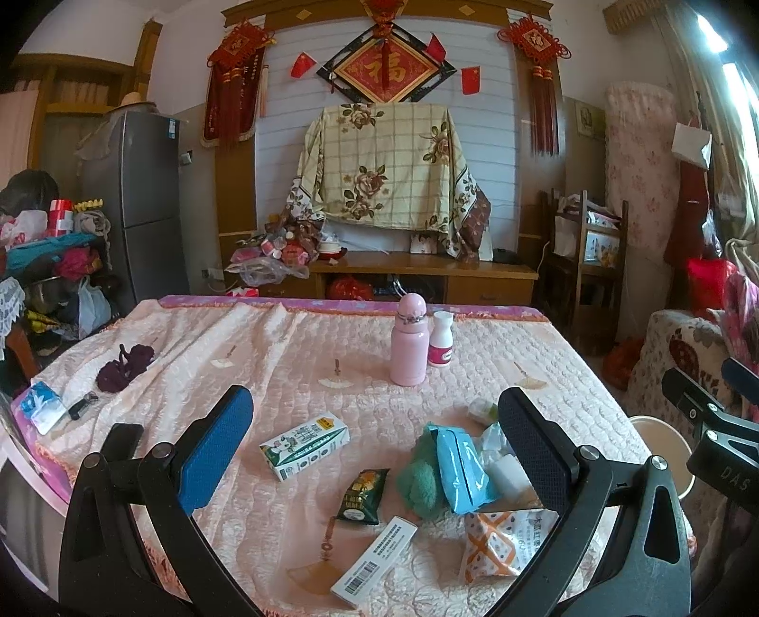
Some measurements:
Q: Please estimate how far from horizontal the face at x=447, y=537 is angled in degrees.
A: About 0 degrees
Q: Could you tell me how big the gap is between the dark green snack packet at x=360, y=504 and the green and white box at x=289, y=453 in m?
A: About 0.058 m
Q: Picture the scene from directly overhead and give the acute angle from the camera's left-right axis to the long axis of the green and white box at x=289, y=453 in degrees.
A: About 42 degrees
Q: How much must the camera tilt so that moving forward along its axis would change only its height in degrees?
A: About 68 degrees
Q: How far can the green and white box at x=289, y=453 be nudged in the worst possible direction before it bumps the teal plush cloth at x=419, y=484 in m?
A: About 0.101 m
